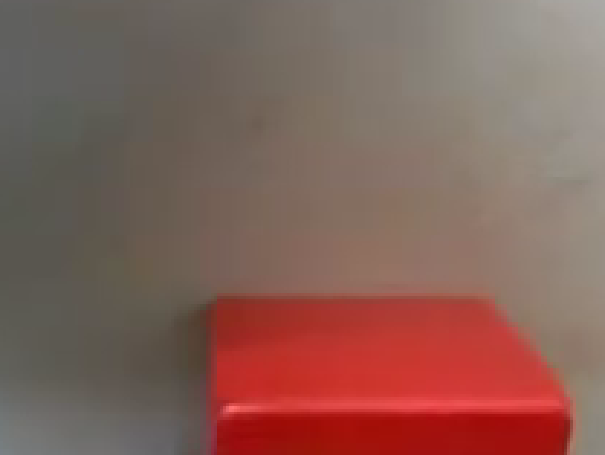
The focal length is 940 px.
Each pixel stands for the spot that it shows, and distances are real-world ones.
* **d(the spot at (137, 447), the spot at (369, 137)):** 4.4 cm
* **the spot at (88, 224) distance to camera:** 10.0 cm
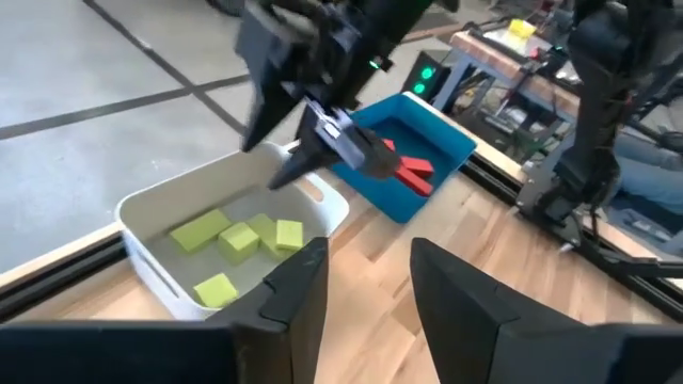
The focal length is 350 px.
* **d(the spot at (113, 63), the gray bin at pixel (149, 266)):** 223.8 cm
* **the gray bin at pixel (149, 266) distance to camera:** 28.7 cm
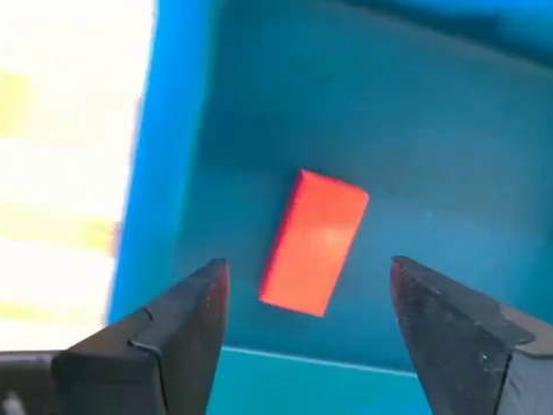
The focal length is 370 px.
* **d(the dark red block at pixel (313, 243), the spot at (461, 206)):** 8.2 cm
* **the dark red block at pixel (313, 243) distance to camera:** 16.8 cm
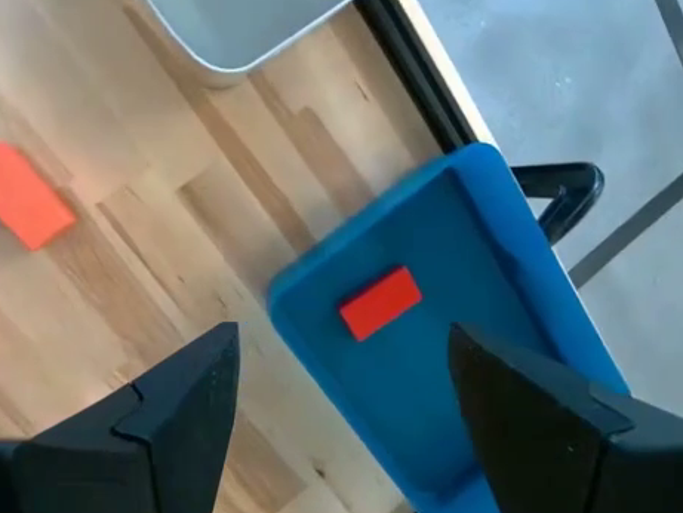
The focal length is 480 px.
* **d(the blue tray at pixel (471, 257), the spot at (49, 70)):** 33.6 cm
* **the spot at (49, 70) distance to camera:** 28.9 cm
